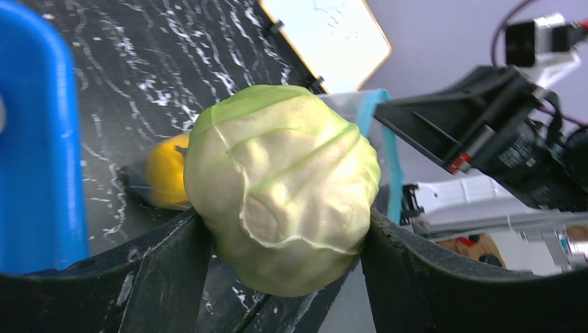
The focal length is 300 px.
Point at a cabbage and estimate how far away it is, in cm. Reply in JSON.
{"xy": [282, 175], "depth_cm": 9.9}
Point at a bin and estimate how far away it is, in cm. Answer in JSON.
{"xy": [44, 235], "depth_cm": 20.9}
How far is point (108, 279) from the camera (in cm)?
6.2
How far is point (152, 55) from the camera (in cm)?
41.9
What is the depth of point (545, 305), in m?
0.042
